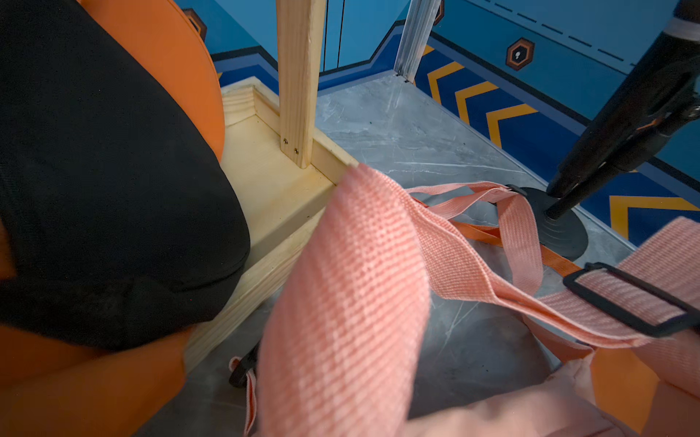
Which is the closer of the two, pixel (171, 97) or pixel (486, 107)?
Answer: pixel (171, 97)
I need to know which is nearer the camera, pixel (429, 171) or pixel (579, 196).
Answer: pixel (579, 196)
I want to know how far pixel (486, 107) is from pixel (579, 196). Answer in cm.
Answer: 28.5
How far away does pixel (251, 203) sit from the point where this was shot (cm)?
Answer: 29.8
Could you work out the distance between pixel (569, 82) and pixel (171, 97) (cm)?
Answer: 57.2
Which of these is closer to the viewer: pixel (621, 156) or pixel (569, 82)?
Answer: pixel (621, 156)
